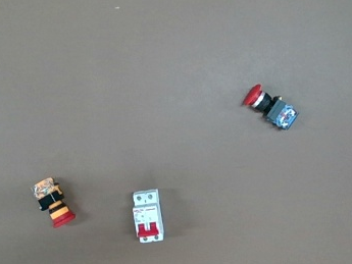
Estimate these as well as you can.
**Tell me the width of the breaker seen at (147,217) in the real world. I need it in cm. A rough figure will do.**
4 cm

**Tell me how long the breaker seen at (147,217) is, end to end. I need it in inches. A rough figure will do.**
3 in

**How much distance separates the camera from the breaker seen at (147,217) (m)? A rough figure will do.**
0.58 m

